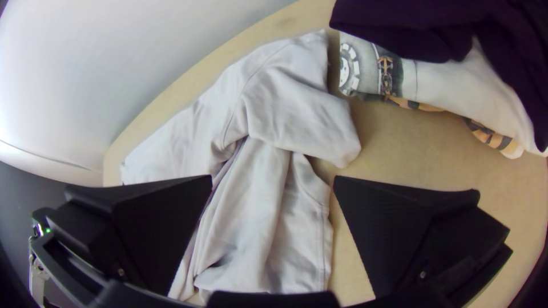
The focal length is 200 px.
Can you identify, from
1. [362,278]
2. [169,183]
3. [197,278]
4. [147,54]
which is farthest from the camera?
[147,54]

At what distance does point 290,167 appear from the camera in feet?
0.68

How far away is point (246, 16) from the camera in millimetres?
348

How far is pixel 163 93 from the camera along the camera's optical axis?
16.53 inches

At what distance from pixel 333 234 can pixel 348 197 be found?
0.12 meters

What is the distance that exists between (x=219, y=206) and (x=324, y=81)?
0.19 meters

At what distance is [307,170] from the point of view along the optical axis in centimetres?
19.8

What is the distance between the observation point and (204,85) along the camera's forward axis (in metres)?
0.34

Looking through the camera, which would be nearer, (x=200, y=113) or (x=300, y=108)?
(x=300, y=108)

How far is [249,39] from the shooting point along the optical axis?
0.32 metres

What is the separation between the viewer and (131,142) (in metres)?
0.46

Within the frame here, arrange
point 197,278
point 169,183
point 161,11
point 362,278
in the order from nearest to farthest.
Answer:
point 169,183
point 362,278
point 197,278
point 161,11

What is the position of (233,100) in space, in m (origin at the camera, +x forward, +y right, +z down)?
(0.243, -0.052, -0.038)

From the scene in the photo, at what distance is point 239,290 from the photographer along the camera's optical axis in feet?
0.54

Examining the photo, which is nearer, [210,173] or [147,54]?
[210,173]

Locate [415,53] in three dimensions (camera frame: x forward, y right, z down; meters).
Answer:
(0.113, 0.109, -0.060)

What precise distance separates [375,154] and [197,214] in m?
0.17

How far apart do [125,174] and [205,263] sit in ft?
1.36

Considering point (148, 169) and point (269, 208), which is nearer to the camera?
point (269, 208)

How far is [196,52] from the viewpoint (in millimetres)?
395

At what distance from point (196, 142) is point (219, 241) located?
0.484 feet

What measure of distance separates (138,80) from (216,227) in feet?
1.38

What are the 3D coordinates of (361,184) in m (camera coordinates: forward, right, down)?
(0.079, 0.038, 0.024)
